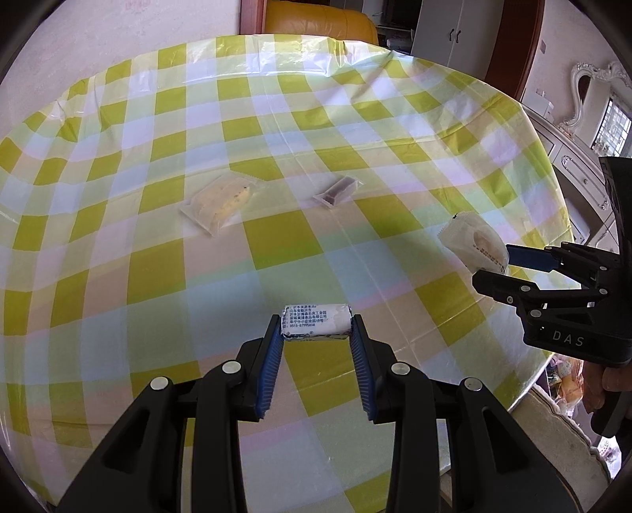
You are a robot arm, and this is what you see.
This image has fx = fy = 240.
Operator: Please report the distance between the lens and the spot at pixel (211, 173). Measure in millimetres. Just the number.
Robot: 254
Operator: how far away is the spot at pixel (422, 279) from the camera in this shot
Measure in millimetres. Just the number.
Robot: 193
Operator: The spot at pixel (388, 407) and the spot at pixel (306, 459): which is further from the camera?
Robot: spot at pixel (306, 459)
Operator: What's the distance from my viewpoint to the spot at pixel (502, 193) in millimetres? Just the number.
Robot: 285
Operator: Tell me if the spot at pixel (443, 298) is nearer to the camera than 80 millimetres.
Robot: No.
Operator: I'm checking: the spot at pixel (312, 158) further than 400 millimetres from the camera?
Robot: No.
Operator: Any idea how far the spot at pixel (388, 407) is from the spot at pixel (312, 158) in millimetres? Just the number.
Robot: 286
Operator: Between the spot at pixel (306, 459) and the spot at pixel (443, 298), what's the distance in millimetres? Just the number.
Robot: 160
